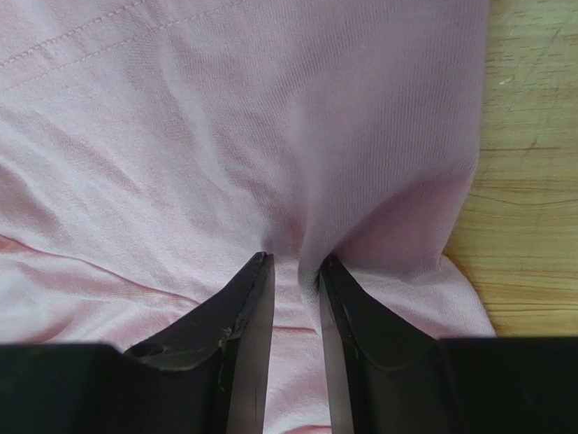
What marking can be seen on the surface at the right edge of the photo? Wood grain lines
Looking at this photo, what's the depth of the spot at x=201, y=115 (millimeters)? Around 122 mm.
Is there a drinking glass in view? No, there is no drinking glass in view.
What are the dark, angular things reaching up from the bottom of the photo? Gripper fingers
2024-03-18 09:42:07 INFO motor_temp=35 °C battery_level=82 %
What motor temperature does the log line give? The log line gives a motor temperature of 35 °C.
